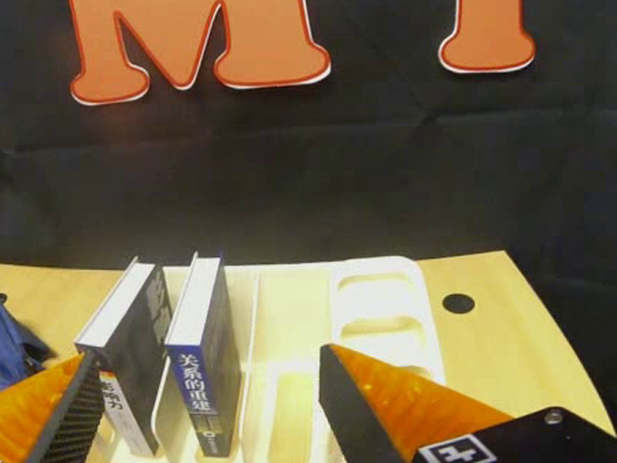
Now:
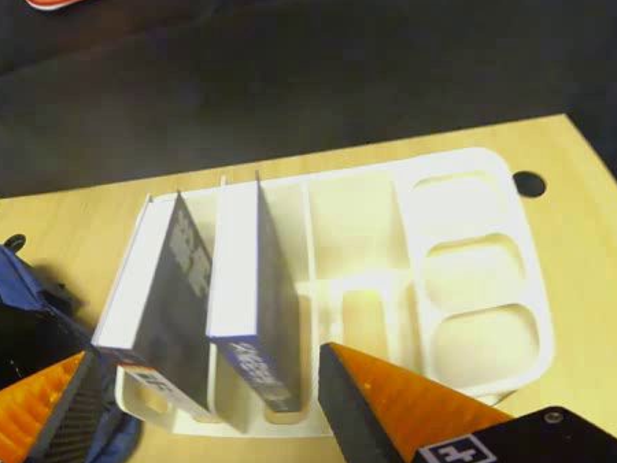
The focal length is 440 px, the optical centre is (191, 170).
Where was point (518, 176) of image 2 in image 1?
[449, 293]
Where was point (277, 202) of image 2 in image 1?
[233, 285]
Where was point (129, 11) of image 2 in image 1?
[148, 120]
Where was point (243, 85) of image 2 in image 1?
[223, 197]
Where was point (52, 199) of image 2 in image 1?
[38, 272]
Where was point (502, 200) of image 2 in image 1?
[414, 293]
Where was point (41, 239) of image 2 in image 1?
[21, 302]
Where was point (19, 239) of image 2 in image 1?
[2, 296]
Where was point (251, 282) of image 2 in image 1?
[199, 318]
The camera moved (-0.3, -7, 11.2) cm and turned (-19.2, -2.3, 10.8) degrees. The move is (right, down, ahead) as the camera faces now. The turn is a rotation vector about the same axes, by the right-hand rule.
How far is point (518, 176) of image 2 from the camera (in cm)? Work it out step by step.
In image 1: (449, 293)
Lens distortion: too large to triangulate
Depth by eye ≈ 50.6 cm
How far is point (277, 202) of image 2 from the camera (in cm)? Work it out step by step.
In image 1: (233, 285)
Lens distortion: too large to triangulate
Depth by eye ≈ 43.2 cm
